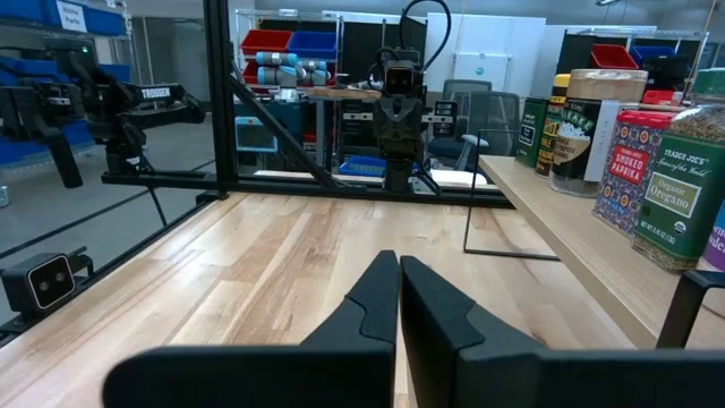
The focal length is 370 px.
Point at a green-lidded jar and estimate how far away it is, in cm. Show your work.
Position in the image: (535, 105)
Edges: (524, 163), (537, 99)
Apparent size = √((537 - 524)² + (163 - 99)²) = 65 px
Real size ≈ 7.7 cm
Distance = focal length × real size / apparent size = 370 × 7.7 / 65 = 43.8 cm
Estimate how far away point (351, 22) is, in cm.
329.8
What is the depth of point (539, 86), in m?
4.364
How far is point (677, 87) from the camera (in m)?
3.694
